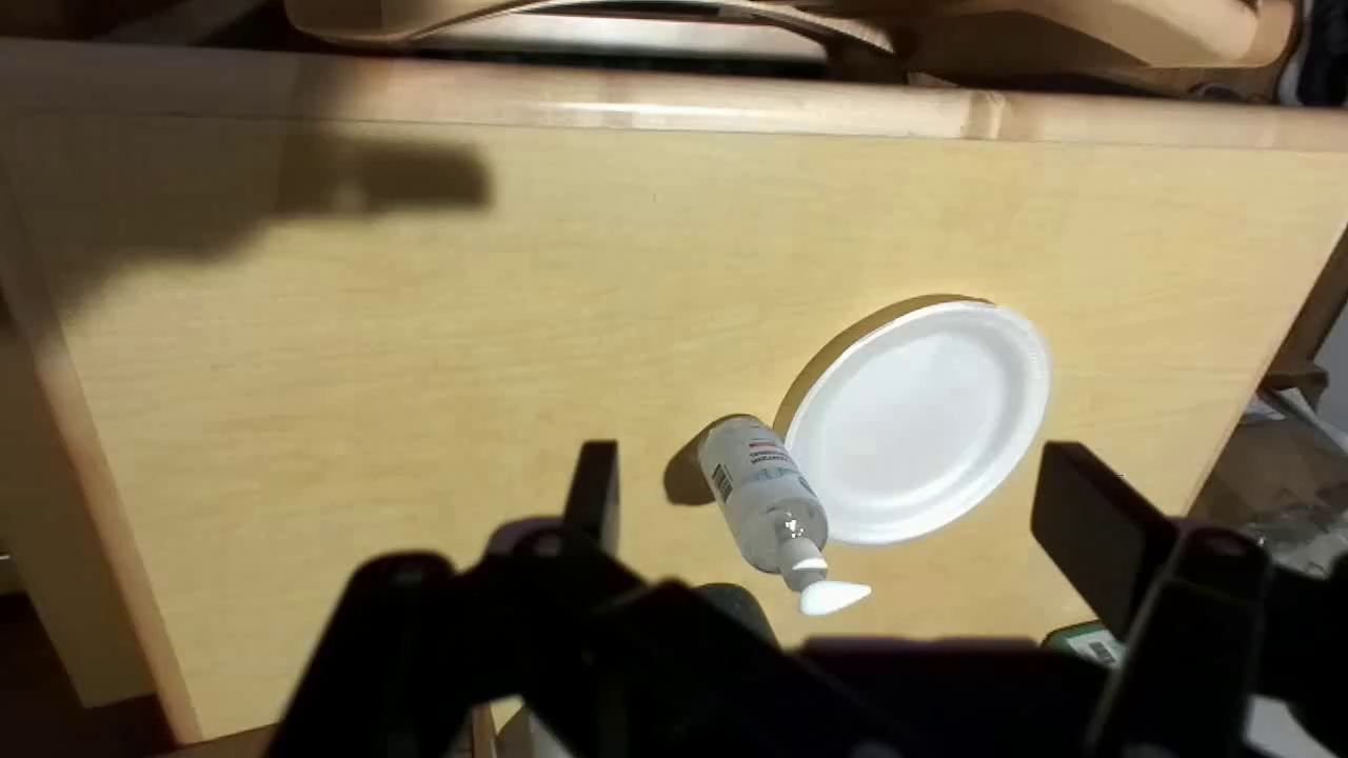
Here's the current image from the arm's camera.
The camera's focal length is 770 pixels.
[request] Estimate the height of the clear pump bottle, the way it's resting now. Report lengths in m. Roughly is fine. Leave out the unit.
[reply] 0.15
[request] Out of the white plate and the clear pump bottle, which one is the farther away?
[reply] white plate
